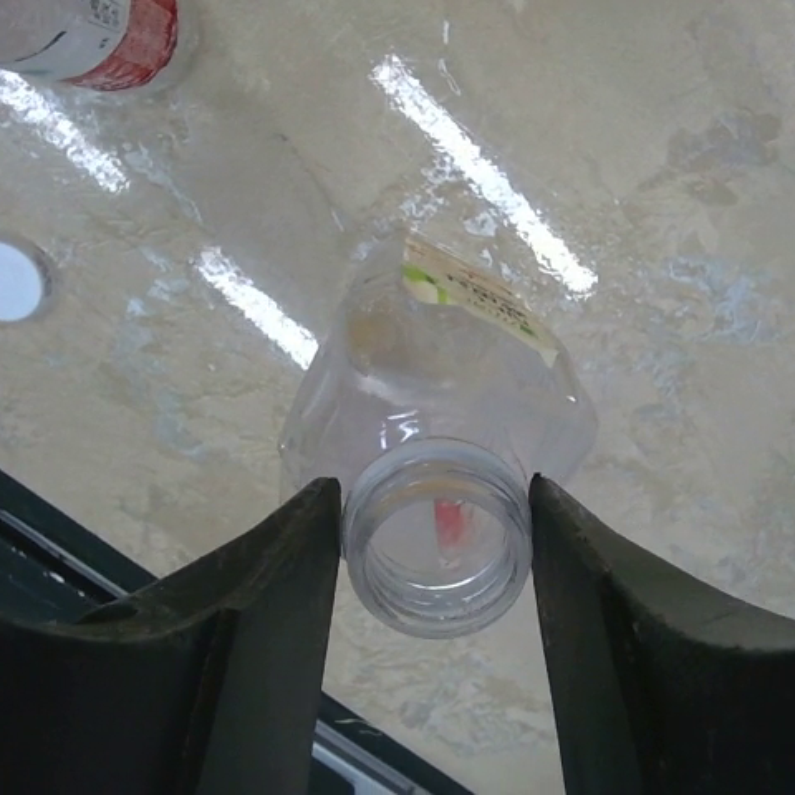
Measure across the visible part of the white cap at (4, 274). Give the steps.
Real span ≈ 4.0 cm
Edge pixels: (4, 239), (4, 320)
Span in pixels = 320 - 239 = 81 px
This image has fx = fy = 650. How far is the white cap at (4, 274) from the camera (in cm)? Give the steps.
Depth = focal length · real span / span in pixels = 650 · 4.0 / 81 = 32.1 cm
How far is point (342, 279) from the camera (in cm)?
33.2
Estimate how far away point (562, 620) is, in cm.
10.5
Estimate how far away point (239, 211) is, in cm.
31.7
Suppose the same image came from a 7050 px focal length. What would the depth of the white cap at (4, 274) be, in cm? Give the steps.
Depth = focal length · real span / span in pixels = 7050 · 4.0 / 81 = 348.1 cm
